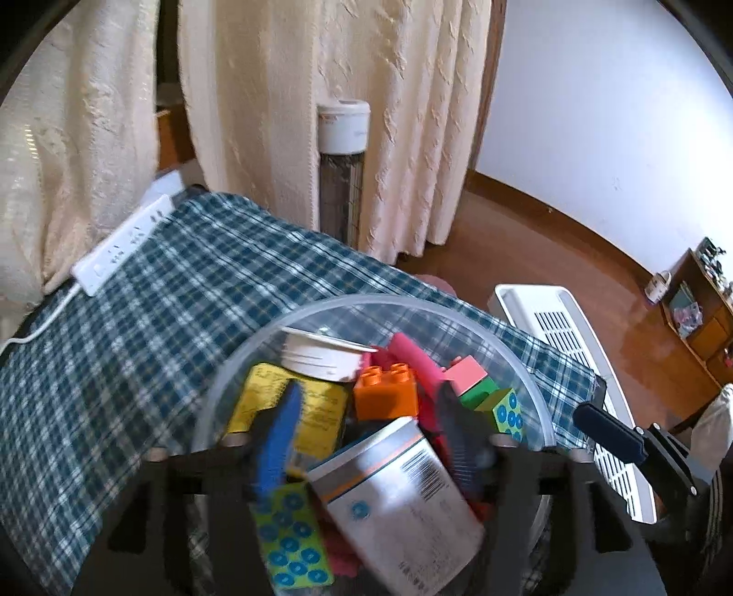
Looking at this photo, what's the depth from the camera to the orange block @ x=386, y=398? 141 mm
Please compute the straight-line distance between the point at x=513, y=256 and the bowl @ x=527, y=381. 1670 mm
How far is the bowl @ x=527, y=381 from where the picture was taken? 171 mm
